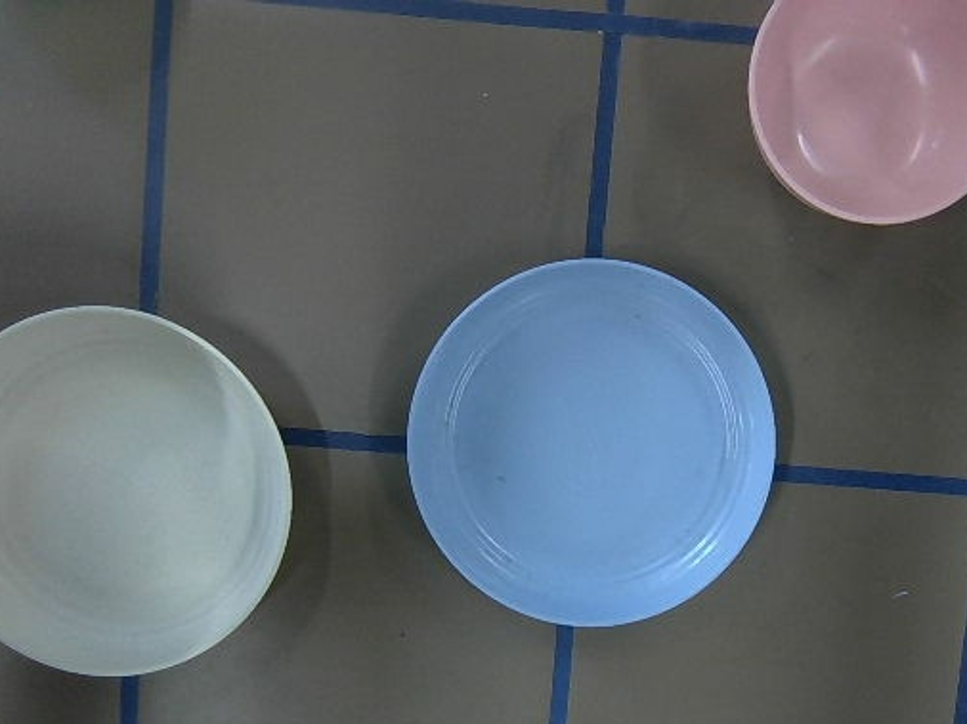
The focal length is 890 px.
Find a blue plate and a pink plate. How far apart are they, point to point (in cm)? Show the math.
Blue plate: at (593, 415), depth ≈ 50.3 cm
Pink plate: at (881, 100), depth ≈ 48.6 cm
Gap across the image ≈ 23.3 cm
Depth gap = 50.3 − 48.6 = 1.7 cm
Total distance = √(gap across the image² + depth gap²) = √(23.3² + 1.7²) = 23.4 cm
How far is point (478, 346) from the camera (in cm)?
48.9
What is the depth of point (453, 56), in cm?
48.9
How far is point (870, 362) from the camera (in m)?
0.509
